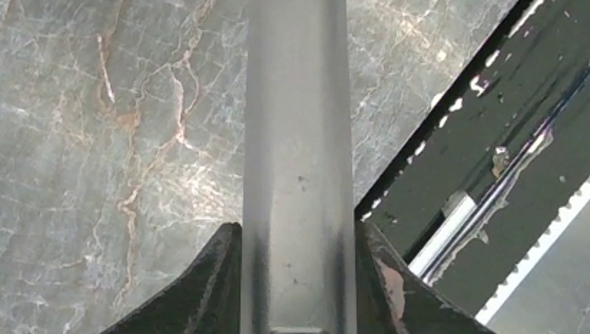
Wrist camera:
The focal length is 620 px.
Q: From this vantage point, how far off is point (458, 241) in m? A rough figure will do. Reply in plain English.
A: Along the camera's viewing axis, point (458, 241) is 0.39 metres out.
Q: Give the depth of point (195, 129) relative to the camera. I need it in m. A rough figure will do. Reply in plain English.
A: The scene depth at point (195, 129) is 0.33 metres.
Q: distance point (142, 129) and point (96, 73)
I need it in m. A rough figure will do. Reply in plain English.
A: Taking depth into account, point (142, 129) and point (96, 73) are 0.04 metres apart.
Q: For this image, determine the depth of point (481, 293). I need it in m. A rough figure will do. Reply in plain English.
A: Point (481, 293) lies at roughly 0.41 metres from the camera.
Q: Let me know whether point (96, 73) is farther from the camera than 0.22 metres. Return a boolean.
A: true
Q: How much distance separates the camera from point (181, 288) in m? A rough figure will do. Reply in plain English.
A: The estimated depth of point (181, 288) from the camera is 0.10 metres.
Q: Where along the depth axis is point (142, 129), counting from the camera in m? A rough figure will do. Reply in plain English.
A: In camera coordinates, point (142, 129) has a depth of 0.32 metres.
